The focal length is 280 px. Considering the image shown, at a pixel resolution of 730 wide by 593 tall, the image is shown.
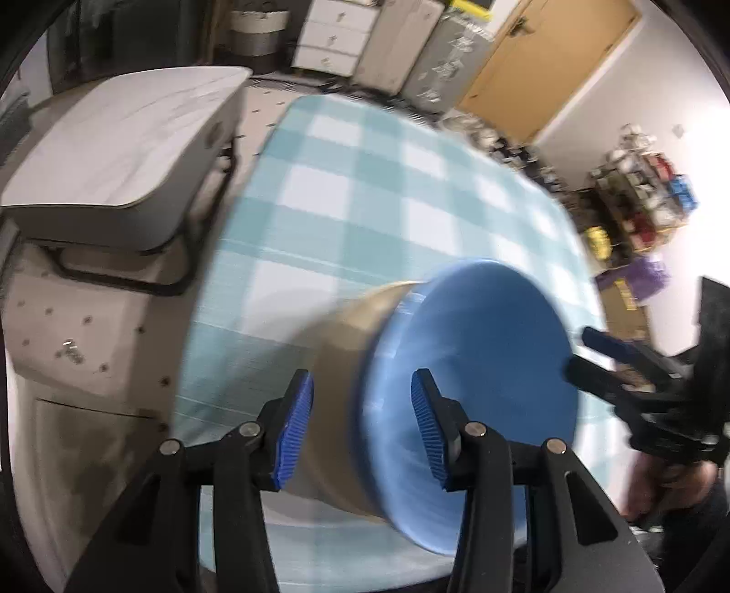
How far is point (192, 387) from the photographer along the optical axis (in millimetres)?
173

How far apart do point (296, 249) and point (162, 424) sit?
21.16 inches

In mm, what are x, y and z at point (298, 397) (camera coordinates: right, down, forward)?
(-22, 33, 92)

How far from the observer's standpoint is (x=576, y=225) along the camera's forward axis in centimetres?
149.7

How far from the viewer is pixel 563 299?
1.275 ft

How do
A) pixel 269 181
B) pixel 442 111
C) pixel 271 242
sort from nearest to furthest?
1. pixel 271 242
2. pixel 269 181
3. pixel 442 111

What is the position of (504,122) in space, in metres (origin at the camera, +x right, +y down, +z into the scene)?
(1.254, -1.589, 1.858)

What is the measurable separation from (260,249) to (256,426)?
196mm

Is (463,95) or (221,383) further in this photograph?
(463,95)

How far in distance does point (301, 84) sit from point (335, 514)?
1801 millimetres

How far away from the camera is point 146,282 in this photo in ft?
1.81

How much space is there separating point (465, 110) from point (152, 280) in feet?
7.97

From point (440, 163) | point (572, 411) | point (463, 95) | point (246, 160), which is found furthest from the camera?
point (463, 95)

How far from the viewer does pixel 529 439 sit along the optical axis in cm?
16.2

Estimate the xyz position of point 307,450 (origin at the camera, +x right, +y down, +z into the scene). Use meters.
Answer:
(-0.038, 0.102, 0.170)

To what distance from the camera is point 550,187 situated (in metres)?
1.55

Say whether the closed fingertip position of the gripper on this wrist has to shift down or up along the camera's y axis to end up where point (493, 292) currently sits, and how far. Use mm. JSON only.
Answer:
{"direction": "up", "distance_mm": 41}

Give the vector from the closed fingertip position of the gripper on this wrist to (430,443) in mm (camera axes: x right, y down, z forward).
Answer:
(22, 11, -50)

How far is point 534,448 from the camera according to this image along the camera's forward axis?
6.7 centimetres

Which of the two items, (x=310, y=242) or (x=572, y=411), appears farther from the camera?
(x=310, y=242)

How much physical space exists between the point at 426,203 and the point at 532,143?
2.64 metres

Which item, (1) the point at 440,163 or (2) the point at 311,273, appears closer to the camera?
(2) the point at 311,273

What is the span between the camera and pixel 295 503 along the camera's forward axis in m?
0.17

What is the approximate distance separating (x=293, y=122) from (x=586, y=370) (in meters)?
0.44

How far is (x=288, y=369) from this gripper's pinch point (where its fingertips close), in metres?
0.10

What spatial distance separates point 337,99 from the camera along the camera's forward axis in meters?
0.41

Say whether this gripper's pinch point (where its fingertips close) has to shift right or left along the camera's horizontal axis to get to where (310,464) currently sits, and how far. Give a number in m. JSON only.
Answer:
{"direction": "left", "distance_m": 0.036}
